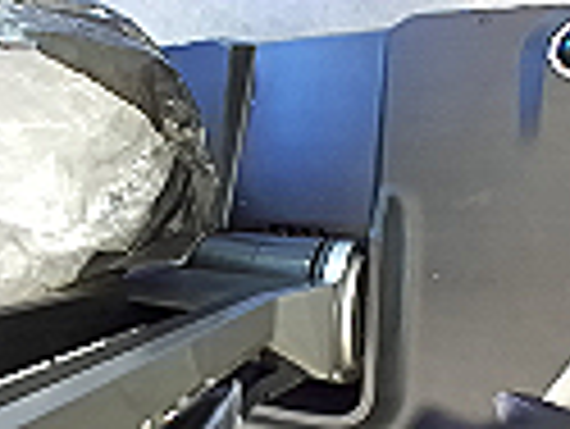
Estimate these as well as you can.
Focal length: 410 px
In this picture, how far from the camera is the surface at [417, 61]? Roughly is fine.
0.41 meters

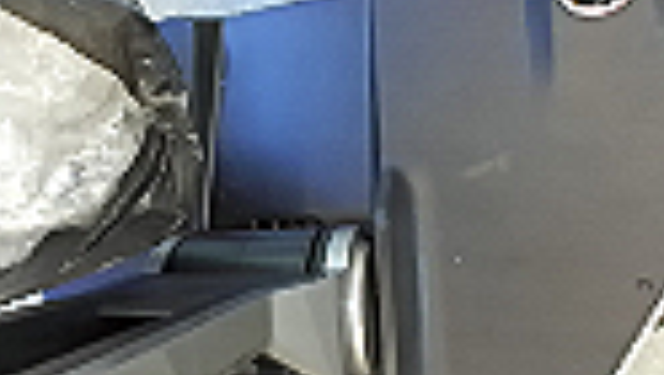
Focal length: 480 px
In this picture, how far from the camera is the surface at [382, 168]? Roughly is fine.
0.44 meters

